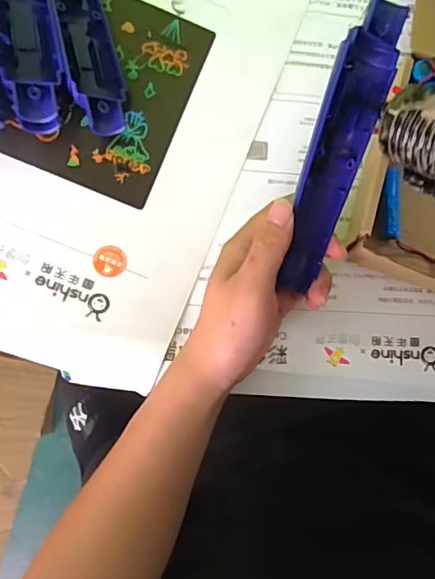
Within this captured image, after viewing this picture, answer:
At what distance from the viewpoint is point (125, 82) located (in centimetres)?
39.4

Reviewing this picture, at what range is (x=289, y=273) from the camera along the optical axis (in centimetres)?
32.6

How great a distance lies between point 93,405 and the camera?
21.23 inches

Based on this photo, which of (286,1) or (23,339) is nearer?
(23,339)

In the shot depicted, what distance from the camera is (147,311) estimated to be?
14.31 inches

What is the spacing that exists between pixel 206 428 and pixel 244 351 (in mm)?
63

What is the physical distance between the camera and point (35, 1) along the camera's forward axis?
378 mm

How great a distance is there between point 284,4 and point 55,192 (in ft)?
0.73

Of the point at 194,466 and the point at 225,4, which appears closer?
the point at 194,466

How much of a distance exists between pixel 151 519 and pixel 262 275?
0.17 meters

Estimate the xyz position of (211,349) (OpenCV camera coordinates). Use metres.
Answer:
(-0.003, 0.037, 0.304)

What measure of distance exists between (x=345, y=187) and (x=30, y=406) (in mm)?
463

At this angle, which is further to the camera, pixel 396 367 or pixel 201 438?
pixel 396 367

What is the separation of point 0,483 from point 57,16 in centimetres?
47.8

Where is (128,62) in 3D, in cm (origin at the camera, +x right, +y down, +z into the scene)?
(-6.2, -16.3, 39.7)

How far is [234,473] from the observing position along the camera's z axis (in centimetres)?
39.8

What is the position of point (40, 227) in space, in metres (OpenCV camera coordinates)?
(-0.122, -0.041, 0.377)

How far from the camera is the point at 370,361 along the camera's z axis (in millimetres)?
362

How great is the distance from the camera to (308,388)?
0.36 meters

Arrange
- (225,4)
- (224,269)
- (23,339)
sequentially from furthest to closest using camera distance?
1. (225,4)
2. (23,339)
3. (224,269)

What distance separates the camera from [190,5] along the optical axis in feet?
1.33

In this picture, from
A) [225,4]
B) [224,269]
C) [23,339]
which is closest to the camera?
[224,269]

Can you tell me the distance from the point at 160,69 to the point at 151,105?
2.9 centimetres
